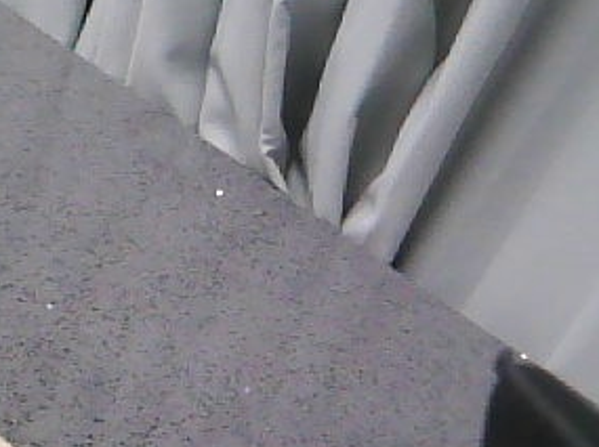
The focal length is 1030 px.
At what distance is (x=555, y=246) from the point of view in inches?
25.50

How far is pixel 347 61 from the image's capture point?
0.634m

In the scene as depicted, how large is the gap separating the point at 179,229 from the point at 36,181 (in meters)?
0.089

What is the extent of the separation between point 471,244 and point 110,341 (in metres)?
0.271

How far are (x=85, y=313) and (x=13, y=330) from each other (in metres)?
0.042

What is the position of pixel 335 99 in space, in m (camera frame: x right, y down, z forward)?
(0.023, -0.078, 0.647)

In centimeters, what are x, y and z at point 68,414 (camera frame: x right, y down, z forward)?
(-10.3, 8.5, 45.8)

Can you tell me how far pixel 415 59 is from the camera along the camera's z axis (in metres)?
0.634

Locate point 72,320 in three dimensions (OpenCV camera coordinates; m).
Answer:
(-0.113, 0.048, 0.510)

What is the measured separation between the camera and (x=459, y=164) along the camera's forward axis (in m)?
0.661

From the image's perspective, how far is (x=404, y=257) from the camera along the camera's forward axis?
0.696m

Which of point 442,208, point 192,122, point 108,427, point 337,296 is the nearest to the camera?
point 108,427

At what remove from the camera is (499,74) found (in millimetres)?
629

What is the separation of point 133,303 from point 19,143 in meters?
0.148

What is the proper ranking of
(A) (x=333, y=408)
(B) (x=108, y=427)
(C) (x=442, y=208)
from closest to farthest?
(B) (x=108, y=427) < (A) (x=333, y=408) < (C) (x=442, y=208)

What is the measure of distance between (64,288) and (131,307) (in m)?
0.036

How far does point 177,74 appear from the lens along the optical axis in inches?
28.25

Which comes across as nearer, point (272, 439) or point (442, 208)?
point (272, 439)

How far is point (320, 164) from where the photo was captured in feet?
2.225

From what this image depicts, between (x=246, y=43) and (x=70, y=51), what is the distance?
6.17 inches

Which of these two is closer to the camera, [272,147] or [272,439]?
[272,439]

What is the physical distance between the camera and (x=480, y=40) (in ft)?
1.959

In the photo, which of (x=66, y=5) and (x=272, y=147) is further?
(x=66, y=5)
